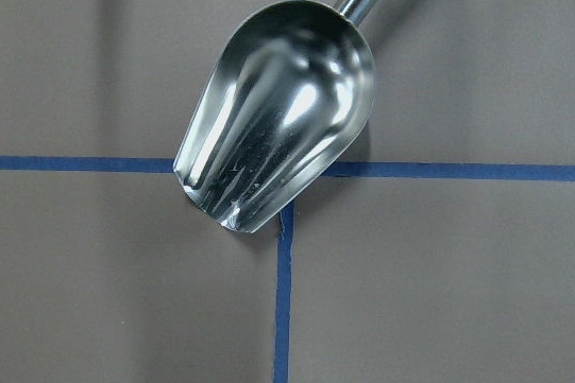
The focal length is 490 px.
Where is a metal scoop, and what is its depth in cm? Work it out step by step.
Position in the image: (276, 111)
Edge pixels: (218, 61), (363, 128)
Apparent size = sqrt((363 - 218)**2 + (128 - 61)**2) = 160 px
Physical size ~ 9.7 cm
Depth = focal length * physical size / apparent size = 490 * 9.7 / 160 = 29.7 cm
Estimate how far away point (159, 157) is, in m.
0.342
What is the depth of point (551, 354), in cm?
31.3
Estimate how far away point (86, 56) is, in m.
0.347
